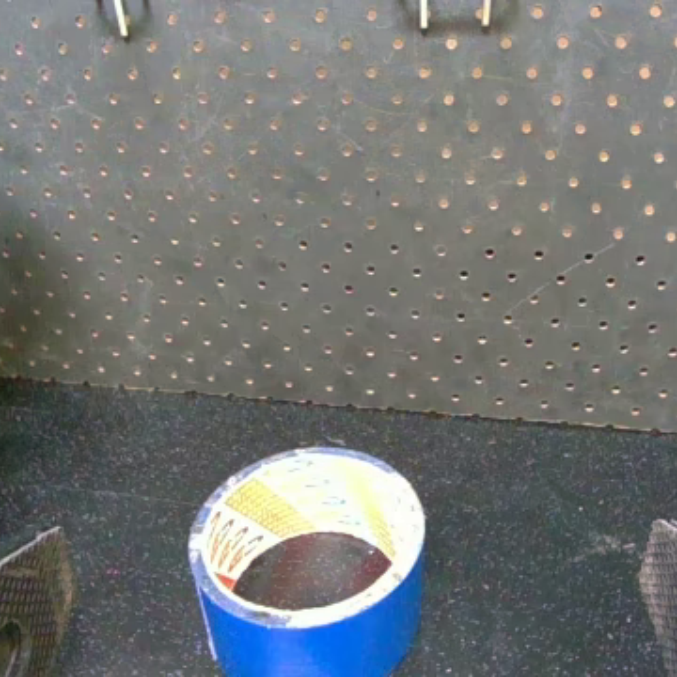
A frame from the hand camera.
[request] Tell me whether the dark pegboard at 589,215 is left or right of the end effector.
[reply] I'm going with right.
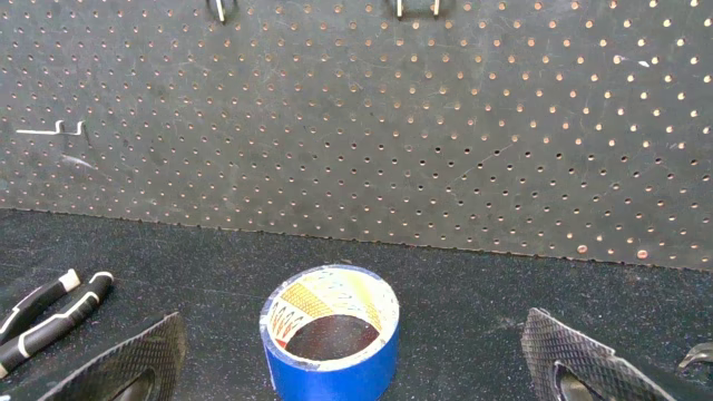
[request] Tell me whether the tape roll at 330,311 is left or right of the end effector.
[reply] I'm going with left.
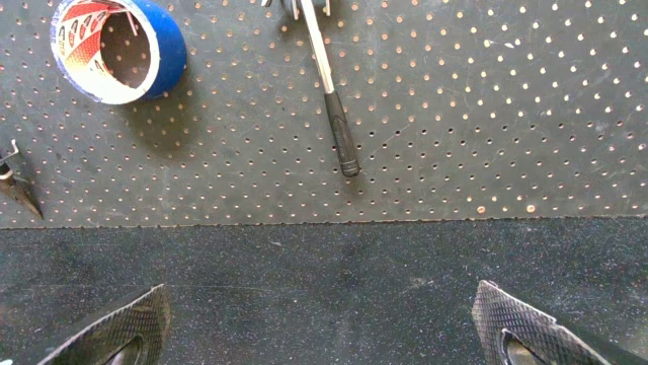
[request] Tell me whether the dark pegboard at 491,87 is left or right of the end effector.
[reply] I'm going with right.
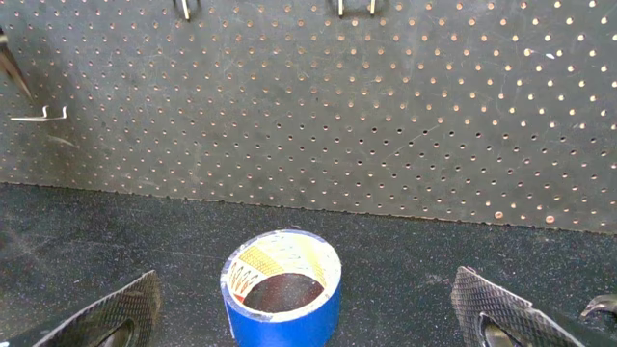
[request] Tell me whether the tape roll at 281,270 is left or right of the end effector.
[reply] I'm going with left.
